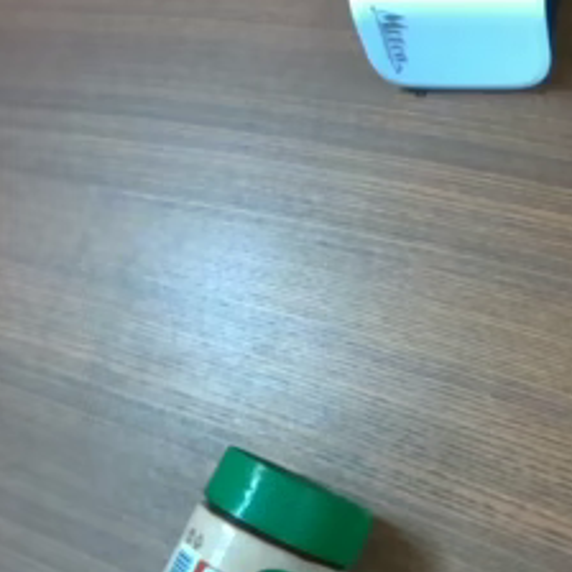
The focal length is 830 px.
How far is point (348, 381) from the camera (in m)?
0.38
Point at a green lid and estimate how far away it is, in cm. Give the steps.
Pixel: (259, 494)
Opposite edges: (215, 472), (361, 545)
Size in the image = sqrt((361 - 215)**2 + (545 - 472)**2) = 163 px
True size ~ 6.2 cm
Depth = focal length * true size / size in the image = 830 * 6.2 / 163 = 31.6 cm
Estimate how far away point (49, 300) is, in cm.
44.9
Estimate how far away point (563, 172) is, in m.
0.38
